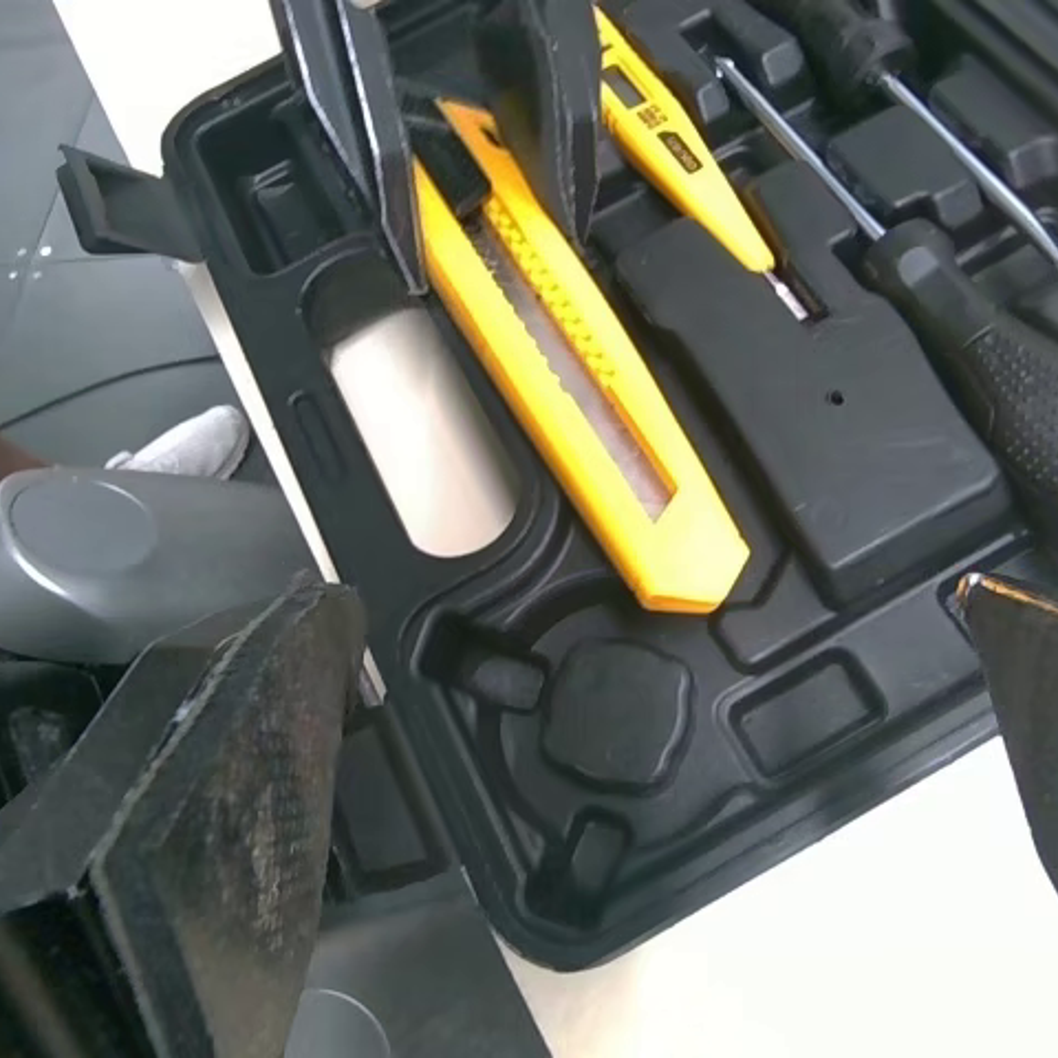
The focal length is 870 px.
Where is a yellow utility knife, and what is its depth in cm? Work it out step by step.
Location: (556, 373)
Opposite edges: (507, 400), (622, 327)
Size in pixels = √((622 - 507)² + (400 - 327)²) = 136 px
Actual size ≈ 2.8 cm
Depth = focal length · actual size / size in pixels = 870 · 2.8 / 136 = 17.9 cm
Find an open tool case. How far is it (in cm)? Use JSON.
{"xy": [845, 417], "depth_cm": 17.4}
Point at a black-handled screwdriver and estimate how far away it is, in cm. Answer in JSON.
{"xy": [1030, 417], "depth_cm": 16.2}
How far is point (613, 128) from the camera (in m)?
0.214
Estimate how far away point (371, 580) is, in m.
0.171
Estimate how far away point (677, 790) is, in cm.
15.7
